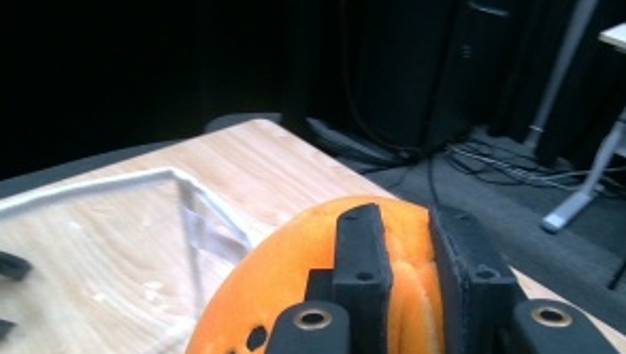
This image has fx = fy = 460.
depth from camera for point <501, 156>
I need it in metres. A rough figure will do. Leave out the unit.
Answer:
2.09
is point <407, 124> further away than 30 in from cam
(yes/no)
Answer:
Yes.
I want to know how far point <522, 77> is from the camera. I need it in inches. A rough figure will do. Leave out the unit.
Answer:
82
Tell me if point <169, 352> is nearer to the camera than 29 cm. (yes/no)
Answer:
No.
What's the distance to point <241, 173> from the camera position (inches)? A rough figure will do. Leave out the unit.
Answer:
28
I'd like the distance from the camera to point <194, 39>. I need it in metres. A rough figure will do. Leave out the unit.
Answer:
1.50
